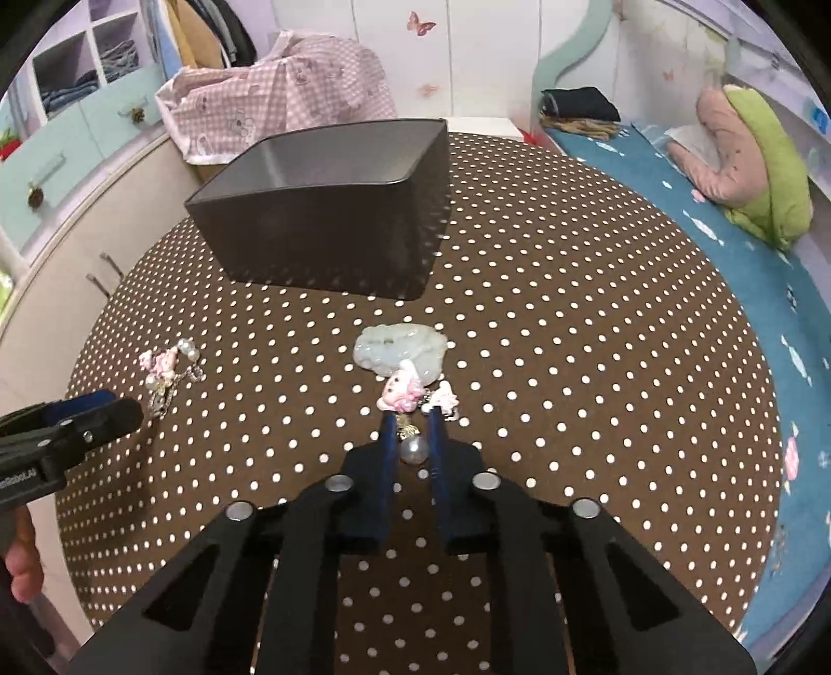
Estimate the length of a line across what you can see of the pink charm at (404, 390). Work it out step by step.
Real size ≈ 1.6 cm
Endpoints: (387, 380), (419, 399)
Size in the image = √((419 - 387)² + (399 - 380)²) = 37 px
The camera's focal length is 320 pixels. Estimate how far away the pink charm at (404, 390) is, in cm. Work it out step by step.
Distance = focal length · real size / size in the image = 320 · 1.6 / 37 = 13.8 cm
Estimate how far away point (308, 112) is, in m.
0.660
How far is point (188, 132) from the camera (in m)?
0.644
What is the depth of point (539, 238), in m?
0.191
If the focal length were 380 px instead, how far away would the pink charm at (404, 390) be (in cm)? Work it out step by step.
Distance = focal length · real size / size in the image = 380 · 1.6 / 37 = 16.4 cm
